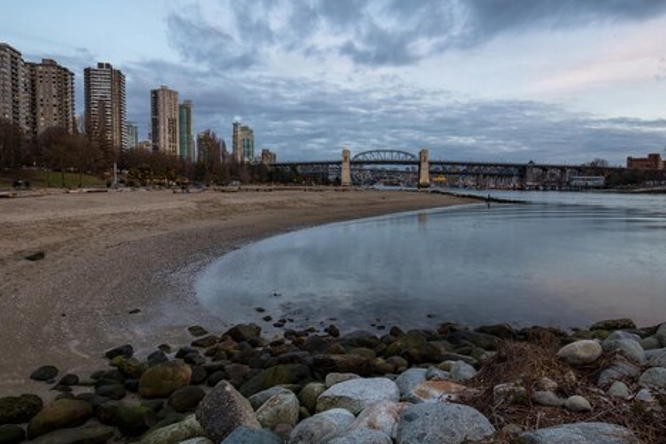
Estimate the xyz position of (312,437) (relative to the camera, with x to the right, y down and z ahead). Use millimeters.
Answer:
(-170, 1901, 4325)

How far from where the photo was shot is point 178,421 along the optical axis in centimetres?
553

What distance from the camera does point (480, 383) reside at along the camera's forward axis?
5353 mm

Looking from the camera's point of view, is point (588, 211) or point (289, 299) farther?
point (588, 211)

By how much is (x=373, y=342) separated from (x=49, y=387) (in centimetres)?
526

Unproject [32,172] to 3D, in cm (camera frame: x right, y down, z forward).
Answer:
(-4440, -736, 7466)

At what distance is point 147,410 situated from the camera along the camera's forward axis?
20.5 feet

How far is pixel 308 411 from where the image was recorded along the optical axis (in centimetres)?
566

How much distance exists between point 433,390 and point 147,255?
52.3ft

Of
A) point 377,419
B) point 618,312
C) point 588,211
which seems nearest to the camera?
point 377,419

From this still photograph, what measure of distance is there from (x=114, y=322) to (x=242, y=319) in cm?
272

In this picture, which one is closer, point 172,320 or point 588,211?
point 172,320

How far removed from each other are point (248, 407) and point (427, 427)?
2010mm

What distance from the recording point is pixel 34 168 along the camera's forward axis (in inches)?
3187

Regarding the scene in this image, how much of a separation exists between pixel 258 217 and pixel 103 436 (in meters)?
33.5

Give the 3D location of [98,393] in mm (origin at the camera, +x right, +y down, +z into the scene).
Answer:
(-3293, 2425, 7167)

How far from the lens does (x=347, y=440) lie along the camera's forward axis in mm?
3834

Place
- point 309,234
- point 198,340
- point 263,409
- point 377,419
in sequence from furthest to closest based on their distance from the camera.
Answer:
point 309,234 > point 198,340 > point 263,409 > point 377,419

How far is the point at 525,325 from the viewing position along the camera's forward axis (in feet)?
37.5

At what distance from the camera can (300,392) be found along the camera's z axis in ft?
20.3

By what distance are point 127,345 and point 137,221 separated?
70.6 ft

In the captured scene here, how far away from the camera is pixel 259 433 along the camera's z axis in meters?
4.31

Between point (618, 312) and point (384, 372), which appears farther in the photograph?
point (618, 312)
